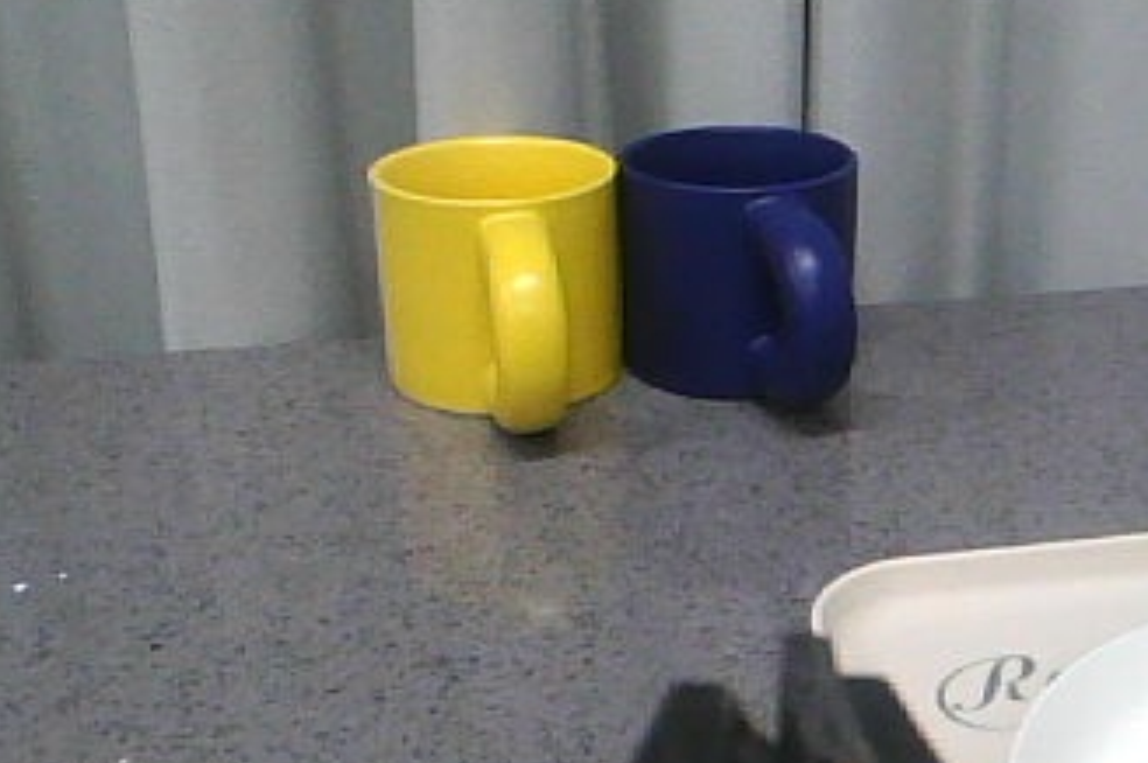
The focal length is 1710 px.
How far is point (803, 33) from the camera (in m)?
0.677
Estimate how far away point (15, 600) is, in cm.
50.0
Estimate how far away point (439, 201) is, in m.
0.584
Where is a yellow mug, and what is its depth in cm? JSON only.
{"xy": [498, 225], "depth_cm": 57.9}
